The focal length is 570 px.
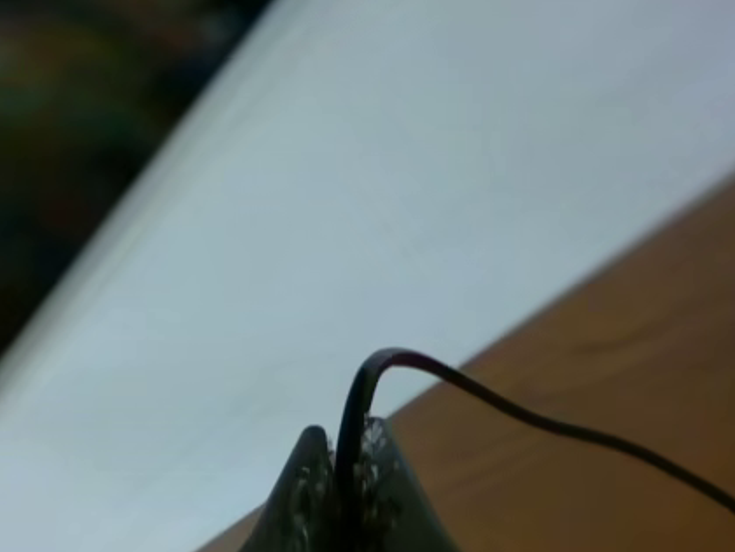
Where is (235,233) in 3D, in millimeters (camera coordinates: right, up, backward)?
(-126, 40, -532)

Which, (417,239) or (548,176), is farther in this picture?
(417,239)

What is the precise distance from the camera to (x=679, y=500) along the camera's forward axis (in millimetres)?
391

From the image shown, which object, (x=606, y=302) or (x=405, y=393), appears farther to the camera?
(x=405, y=393)

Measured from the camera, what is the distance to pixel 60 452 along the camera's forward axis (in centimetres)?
74.6

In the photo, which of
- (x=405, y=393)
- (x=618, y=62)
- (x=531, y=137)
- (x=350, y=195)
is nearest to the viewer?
(x=618, y=62)

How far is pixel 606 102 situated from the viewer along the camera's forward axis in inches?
17.95

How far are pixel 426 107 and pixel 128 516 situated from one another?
2.425 feet

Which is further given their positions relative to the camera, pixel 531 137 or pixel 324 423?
pixel 324 423

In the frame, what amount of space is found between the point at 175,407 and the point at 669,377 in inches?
20.78

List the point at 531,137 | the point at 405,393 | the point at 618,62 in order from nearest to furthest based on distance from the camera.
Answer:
the point at 618,62
the point at 531,137
the point at 405,393

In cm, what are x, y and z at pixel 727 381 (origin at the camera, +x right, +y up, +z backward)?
(25.0, -7.3, -41.2)

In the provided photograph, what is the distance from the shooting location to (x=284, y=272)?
1.832 feet

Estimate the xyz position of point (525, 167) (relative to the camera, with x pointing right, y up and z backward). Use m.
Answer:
(0.134, 0.093, -0.490)

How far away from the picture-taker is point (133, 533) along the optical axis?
2.827 ft

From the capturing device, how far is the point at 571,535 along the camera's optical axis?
1.422 ft

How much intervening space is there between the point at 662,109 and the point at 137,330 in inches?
21.39

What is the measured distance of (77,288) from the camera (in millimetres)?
600

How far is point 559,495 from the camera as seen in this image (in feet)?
1.508

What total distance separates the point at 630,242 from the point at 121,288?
50.1cm

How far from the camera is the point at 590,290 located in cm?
55.0

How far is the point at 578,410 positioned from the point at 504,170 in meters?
0.210

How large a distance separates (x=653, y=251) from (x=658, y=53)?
0.173 metres
